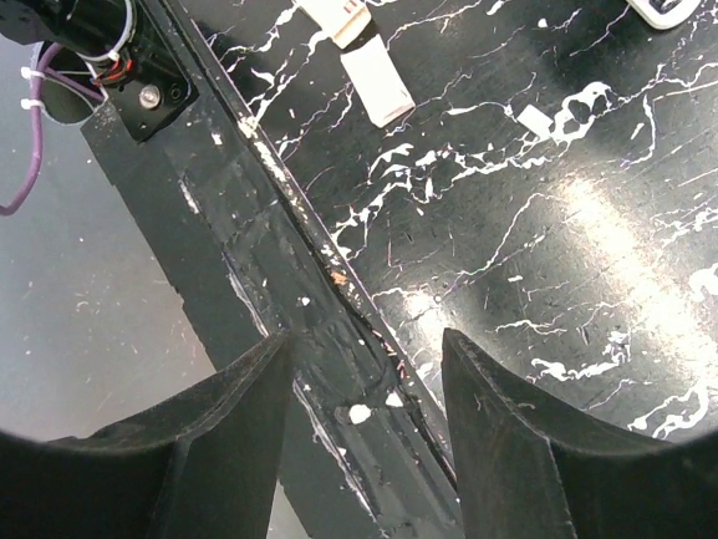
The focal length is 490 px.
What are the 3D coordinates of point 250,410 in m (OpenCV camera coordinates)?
(-0.022, 0.028, 0.098)

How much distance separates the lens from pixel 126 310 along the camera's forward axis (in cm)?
41.9

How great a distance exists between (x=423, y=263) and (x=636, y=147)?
0.149 metres

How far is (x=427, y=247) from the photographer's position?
0.333 metres

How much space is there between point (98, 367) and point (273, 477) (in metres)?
0.374

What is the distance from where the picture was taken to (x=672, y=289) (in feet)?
0.929

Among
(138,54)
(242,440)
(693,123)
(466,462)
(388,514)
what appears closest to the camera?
(242,440)

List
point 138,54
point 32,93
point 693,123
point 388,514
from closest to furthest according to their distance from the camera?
point 693,123
point 388,514
point 138,54
point 32,93

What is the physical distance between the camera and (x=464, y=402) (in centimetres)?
11.4

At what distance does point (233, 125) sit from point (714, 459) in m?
0.395

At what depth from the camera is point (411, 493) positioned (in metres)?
0.338

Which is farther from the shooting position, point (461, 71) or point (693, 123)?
point (461, 71)

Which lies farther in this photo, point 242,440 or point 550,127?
point 550,127

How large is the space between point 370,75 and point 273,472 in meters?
0.279

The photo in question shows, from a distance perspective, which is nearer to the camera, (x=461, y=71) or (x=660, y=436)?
(x=660, y=436)

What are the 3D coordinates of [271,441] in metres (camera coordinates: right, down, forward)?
(-0.021, 0.041, 0.118)

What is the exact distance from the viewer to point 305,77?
363mm

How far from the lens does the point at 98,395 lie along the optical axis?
430 mm

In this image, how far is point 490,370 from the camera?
0.108m

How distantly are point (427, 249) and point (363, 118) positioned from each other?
0.104 m

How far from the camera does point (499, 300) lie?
12.46 inches

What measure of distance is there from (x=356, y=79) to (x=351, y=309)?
0.523 feet

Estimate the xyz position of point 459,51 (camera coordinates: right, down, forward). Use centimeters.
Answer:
(6.8, -14.6, 32.6)
